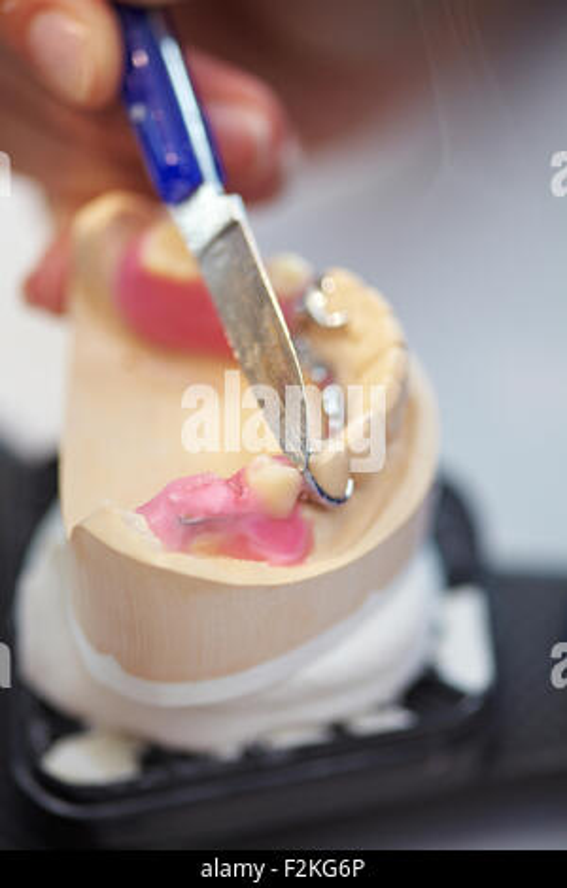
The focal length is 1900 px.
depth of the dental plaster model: 10.5 inches
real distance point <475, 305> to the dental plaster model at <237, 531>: 3.7 inches
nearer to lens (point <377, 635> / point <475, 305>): Point <377, 635>
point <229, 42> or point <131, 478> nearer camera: Point <131, 478>
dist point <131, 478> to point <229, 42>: 3.9 inches
